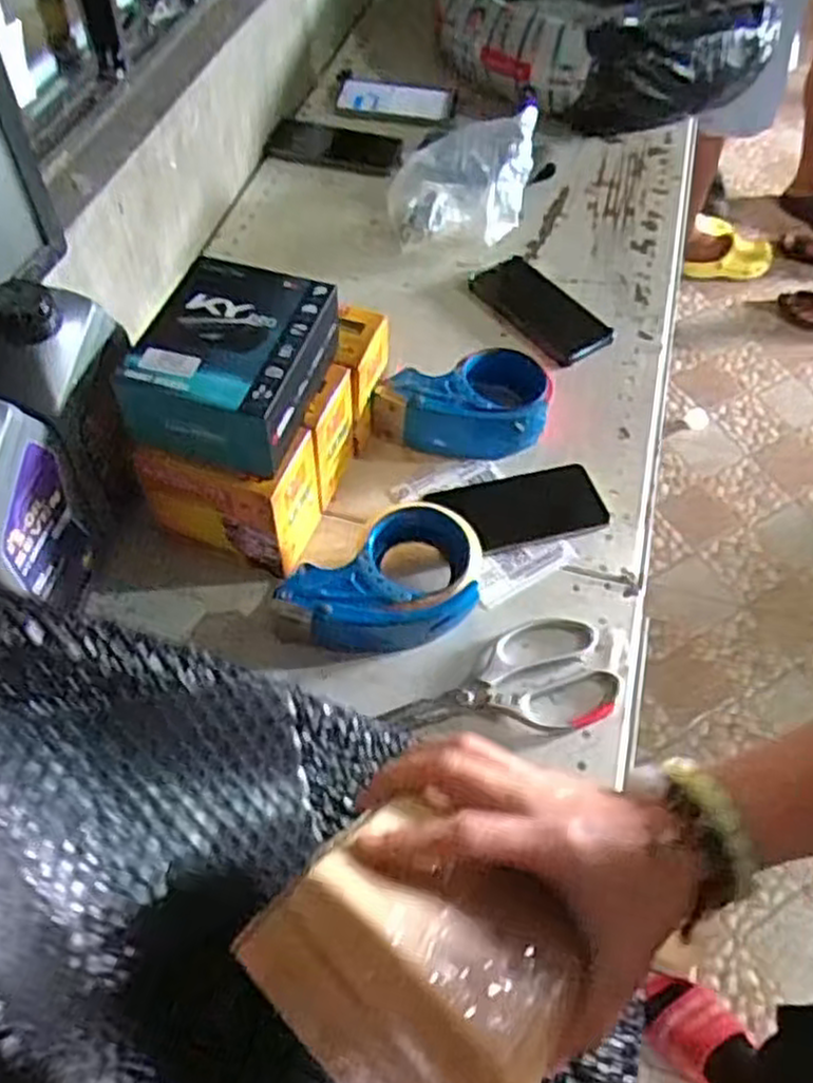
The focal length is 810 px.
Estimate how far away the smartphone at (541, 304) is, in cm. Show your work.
Edges: (486, 269), (593, 353)
Actual span parallel to the image plane ≈ 14.8 cm
Apparent span = √((593 − 486)² + (353 − 269)²) = 136 px
Distance from the camera = focal length × actual span ÷ apparent span = 810 × 14.8 ÷ 136 = 88.1 cm
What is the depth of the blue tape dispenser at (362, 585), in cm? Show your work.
Edges: (308, 641), (476, 534)
Actual span parallel to the image plane ≈ 15.7 cm
Apparent span = √((476 − 308)² + (641 − 534)²) = 199 px
Distance from the camera = focal length × actual span ÷ apparent span = 810 × 15.7 ÷ 199 = 63.9 cm
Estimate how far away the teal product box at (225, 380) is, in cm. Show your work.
Edges: (253, 266), (197, 462)
Actual span parallel to the image plane ≈ 15.4 cm
Apparent span = √((253 − 197)² + (462 − 266)²) = 204 px
Distance from the camera = focal length × actual span ÷ apparent span = 810 × 15.4 ÷ 204 = 61.1 cm
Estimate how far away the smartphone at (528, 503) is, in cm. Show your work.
Edges: (424, 500), (584, 468)
Actual span parallel to the image plane ≈ 14.4 cm
Apparent span = √((584 − 424)² + (500 − 468)²) = 163 px
Distance from the camera = focal length × actual span ÷ apparent span = 810 × 14.4 ÷ 163 = 71.6 cm
